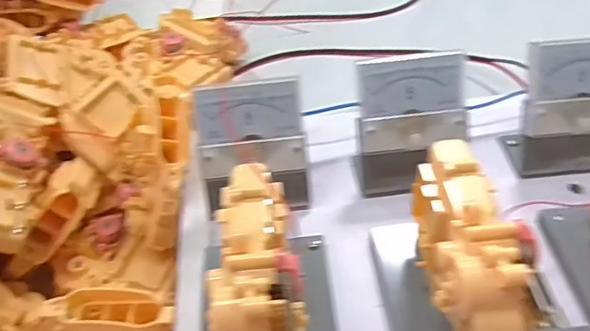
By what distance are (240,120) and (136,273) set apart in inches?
5.82

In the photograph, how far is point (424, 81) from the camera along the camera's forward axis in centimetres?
32.1

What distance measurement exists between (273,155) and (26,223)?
156 millimetres

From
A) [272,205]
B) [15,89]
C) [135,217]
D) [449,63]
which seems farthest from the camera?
[15,89]

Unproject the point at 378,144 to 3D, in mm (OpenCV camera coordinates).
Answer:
(50, -12, 326)

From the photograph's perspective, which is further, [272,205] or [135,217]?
[135,217]

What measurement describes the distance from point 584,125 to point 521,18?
339mm

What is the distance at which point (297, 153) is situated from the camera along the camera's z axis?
0.318 metres

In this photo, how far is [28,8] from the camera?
1.676 feet

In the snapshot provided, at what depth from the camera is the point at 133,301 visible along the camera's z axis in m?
0.299

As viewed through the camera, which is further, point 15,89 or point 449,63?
point 15,89

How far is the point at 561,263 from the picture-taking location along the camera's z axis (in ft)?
0.976

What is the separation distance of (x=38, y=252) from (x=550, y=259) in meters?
0.318

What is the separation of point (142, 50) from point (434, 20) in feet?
1.103

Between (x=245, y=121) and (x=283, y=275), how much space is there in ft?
0.404

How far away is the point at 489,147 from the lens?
1.210 feet

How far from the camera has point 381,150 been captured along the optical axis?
0.328 metres

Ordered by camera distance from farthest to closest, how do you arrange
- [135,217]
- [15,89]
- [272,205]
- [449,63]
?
[15,89]
[135,217]
[449,63]
[272,205]

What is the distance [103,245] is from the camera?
14.78 inches

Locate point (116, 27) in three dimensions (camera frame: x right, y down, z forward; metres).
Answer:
(-0.170, -0.131, 0.513)

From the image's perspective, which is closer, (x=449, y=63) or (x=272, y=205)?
(x=272, y=205)

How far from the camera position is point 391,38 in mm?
606

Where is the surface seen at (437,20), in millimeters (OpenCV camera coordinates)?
(162, -165, 626)
